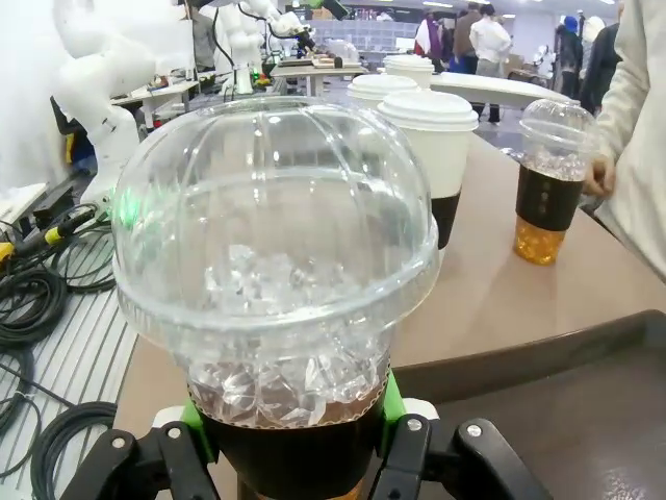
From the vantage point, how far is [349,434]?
0.097 m

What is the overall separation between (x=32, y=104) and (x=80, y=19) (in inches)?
107.22

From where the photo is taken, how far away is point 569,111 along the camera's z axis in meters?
0.298

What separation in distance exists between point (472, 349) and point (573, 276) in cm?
18.3

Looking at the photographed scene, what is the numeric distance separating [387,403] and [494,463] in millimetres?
41

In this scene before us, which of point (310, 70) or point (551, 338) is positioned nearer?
point (551, 338)

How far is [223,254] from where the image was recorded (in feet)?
0.248

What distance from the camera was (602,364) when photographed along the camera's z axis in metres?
0.254

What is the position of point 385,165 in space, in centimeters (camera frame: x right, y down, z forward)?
(1.2, -2.1, 8.3)

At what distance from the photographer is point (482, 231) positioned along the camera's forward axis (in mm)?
447

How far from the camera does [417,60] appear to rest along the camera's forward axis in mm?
647

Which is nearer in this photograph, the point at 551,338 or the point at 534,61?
the point at 551,338

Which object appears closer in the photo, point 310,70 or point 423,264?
point 423,264

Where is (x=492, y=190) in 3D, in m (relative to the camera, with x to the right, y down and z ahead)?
(0.253, -0.110, 0.556)

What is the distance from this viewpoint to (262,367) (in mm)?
81

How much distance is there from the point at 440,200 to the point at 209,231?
27.1cm

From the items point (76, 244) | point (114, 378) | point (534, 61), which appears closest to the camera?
point (114, 378)

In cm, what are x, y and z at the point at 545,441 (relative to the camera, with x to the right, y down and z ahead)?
(14.4, 12.3, 20.6)

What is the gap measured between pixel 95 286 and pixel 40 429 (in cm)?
29.9

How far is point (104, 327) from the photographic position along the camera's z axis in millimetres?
505

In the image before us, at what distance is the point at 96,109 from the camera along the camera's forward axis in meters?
0.615

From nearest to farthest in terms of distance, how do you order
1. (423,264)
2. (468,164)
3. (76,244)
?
(423,264) → (468,164) → (76,244)

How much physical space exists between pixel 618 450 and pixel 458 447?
0.213 meters
